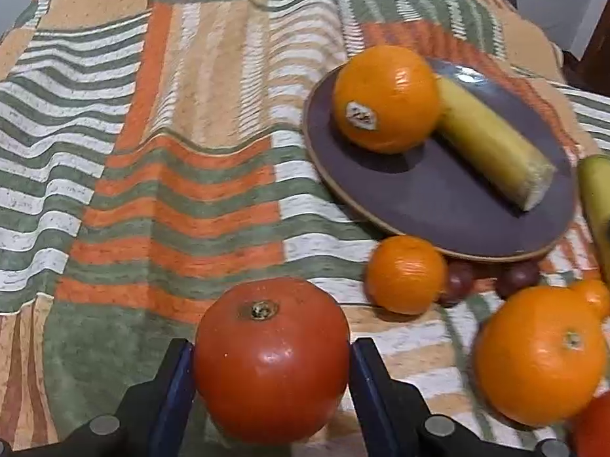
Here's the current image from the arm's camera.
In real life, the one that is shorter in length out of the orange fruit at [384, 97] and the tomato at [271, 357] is the tomato.
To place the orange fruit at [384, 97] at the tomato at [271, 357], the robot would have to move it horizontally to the left in the image.
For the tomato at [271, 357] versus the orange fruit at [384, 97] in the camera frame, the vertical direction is down.
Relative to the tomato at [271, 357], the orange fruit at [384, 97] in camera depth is farther.
